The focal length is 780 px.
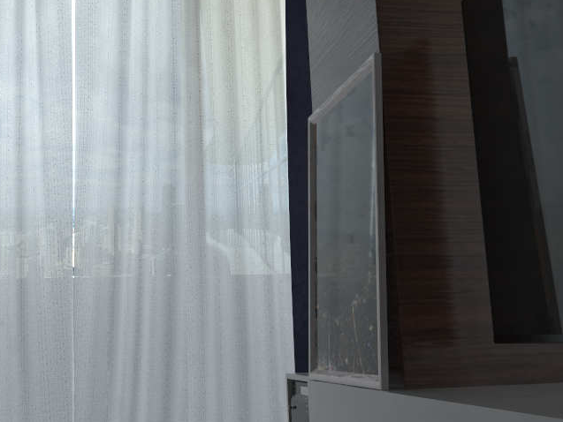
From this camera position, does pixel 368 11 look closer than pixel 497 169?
No

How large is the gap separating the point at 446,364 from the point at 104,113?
2103 millimetres

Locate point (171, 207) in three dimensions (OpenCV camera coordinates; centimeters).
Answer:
(-46, -1, 319)

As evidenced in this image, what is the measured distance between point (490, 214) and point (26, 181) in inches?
82.5

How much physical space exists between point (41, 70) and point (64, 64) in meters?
0.10

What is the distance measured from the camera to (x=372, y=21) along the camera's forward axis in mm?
1732

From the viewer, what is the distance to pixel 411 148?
5.49 feet

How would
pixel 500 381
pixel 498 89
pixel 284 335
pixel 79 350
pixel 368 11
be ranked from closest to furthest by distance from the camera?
pixel 498 89 < pixel 500 381 < pixel 368 11 < pixel 79 350 < pixel 284 335

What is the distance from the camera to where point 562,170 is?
1.33 metres

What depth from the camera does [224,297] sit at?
3242mm

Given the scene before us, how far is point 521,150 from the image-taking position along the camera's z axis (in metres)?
1.44

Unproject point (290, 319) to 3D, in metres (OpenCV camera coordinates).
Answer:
(0.03, 0.45, 3.29)

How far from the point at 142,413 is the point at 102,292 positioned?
504 mm

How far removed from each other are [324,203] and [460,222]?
0.43 meters

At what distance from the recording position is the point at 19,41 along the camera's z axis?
10.3 ft

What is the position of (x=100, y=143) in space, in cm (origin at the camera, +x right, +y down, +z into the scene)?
(-76, -28, 323)

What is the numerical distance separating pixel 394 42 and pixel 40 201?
1.89 m

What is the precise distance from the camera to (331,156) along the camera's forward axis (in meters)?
1.97

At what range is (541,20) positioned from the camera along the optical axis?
1380 mm

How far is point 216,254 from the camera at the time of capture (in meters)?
3.28

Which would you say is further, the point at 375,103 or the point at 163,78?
the point at 163,78

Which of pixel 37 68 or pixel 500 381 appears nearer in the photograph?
pixel 500 381

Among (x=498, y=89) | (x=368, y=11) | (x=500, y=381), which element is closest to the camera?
(x=498, y=89)
